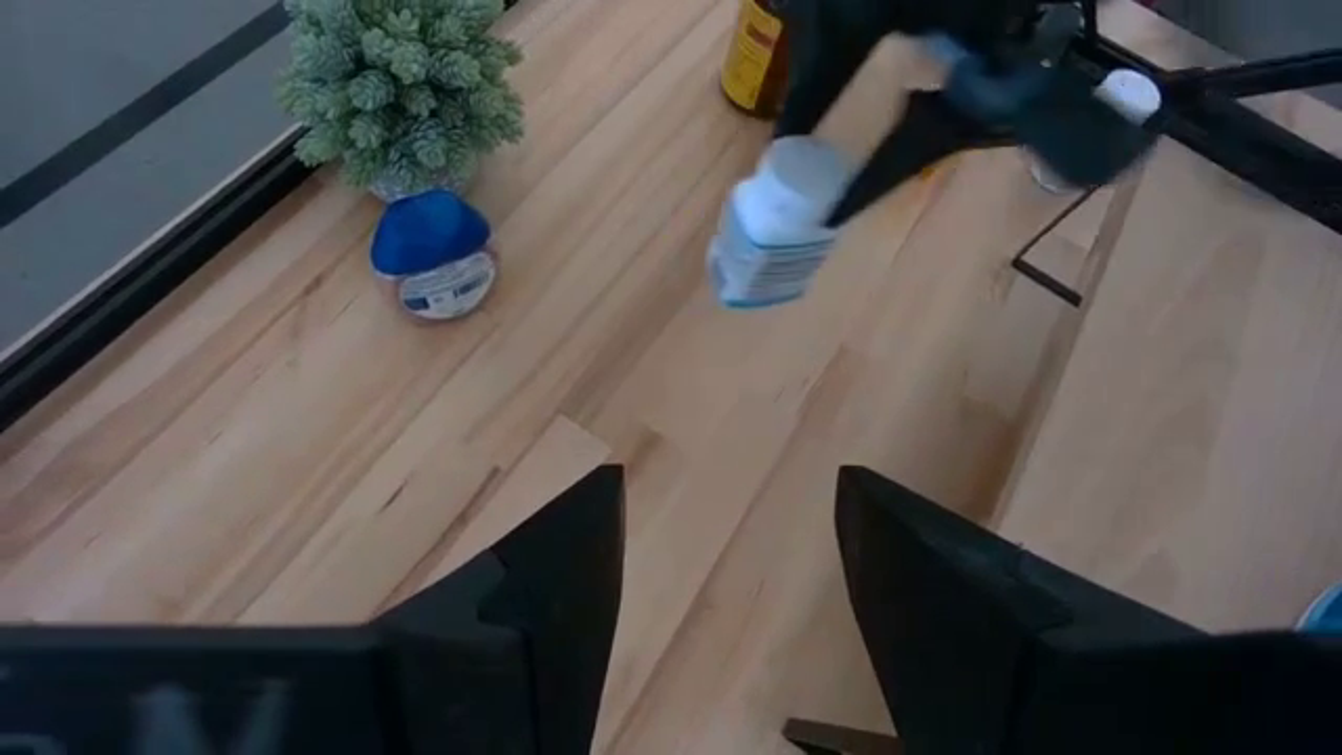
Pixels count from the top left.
In a Ken Burns effect going from the blue bottle at <430, 254> to the small orange bottle at <758, 55>, does the view drift left or right? Answer in JSON.
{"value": "right"}
From the camera's view, would pushing the small orange bottle at <758, 55> on its left side make it slide toward the blue bottle at <430, 254>? Answer in JSON.
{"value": "no"}
Working up from the photo's lower edge, would the small orange bottle at <758, 55> be met later than the blue bottle at <430, 254>? Answer in JSON.
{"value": "yes"}
